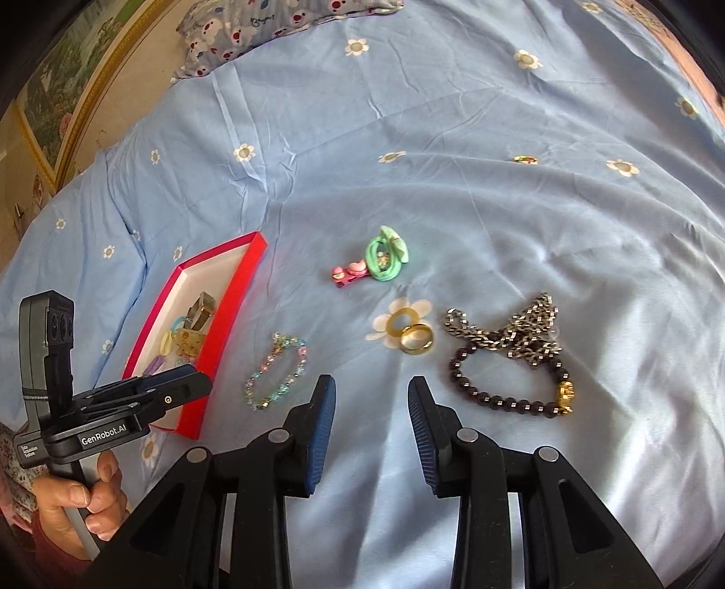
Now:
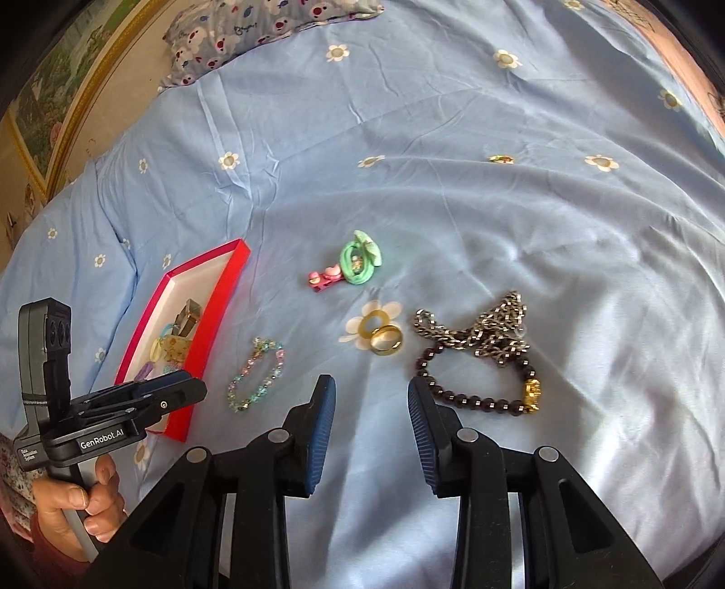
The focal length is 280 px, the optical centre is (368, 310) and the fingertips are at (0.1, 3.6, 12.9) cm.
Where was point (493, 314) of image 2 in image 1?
[525, 315]
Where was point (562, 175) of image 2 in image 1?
[587, 178]
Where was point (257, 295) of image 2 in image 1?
[275, 289]
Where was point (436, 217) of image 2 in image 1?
[463, 215]
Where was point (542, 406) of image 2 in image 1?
[575, 408]
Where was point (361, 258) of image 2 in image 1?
[387, 254]
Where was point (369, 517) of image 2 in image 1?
[405, 521]
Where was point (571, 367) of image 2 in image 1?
[602, 370]
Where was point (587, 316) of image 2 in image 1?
[616, 321]
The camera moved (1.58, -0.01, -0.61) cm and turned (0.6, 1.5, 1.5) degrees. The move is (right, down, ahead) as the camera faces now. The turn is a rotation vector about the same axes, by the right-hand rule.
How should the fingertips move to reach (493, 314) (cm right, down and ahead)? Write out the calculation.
In image 1: (525, 315)
Lens distortion: too large to triangulate
Depth by eye ≈ 16.6 cm
Right of the camera ≈ 8.0 cm
Down from the camera ≈ 0.2 cm
Offset = (right, down, depth) - fingertips = (8.0, 0.2, 16.6) - (0.1, 3.6, 12.9) = (7.9, -3.4, 3.7) cm
Is that point where the fingertips would close? no
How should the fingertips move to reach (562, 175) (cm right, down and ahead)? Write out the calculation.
In image 1: (587, 178)
Lens distortion: too large to triangulate
Depth by eye ≈ 19.6 cm
Right of the camera ≈ 18.6 cm
Down from the camera ≈ -13.0 cm
Offset = (right, down, depth) - fingertips = (18.6, -13.0, 19.6) - (0.1, 3.6, 12.9) = (18.5, -16.6, 6.7) cm
Is that point where the fingertips would close? no
